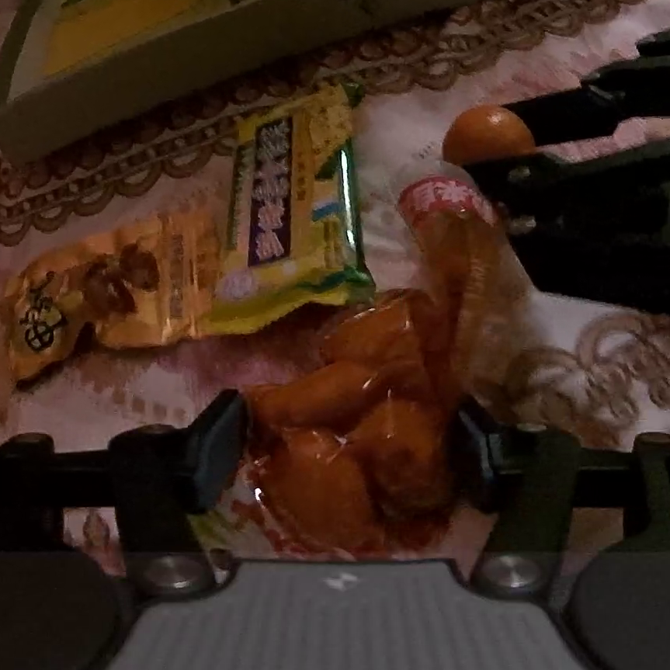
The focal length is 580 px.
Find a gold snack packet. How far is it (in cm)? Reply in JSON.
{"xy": [136, 281], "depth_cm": 20.9}
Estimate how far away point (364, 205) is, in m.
0.211
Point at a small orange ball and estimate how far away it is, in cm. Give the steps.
Location: (485, 130)
Endpoints: (444, 140), (526, 125)
Span in pixels = sqrt((526 - 444)**2 + (140 - 125)**2) = 83 px
Physical span ~ 2.9 cm
Depth = focal length * physical span / span in pixels = 580 * 2.9 / 83 = 20.3 cm
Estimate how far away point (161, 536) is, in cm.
6.9
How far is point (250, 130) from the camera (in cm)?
22.9
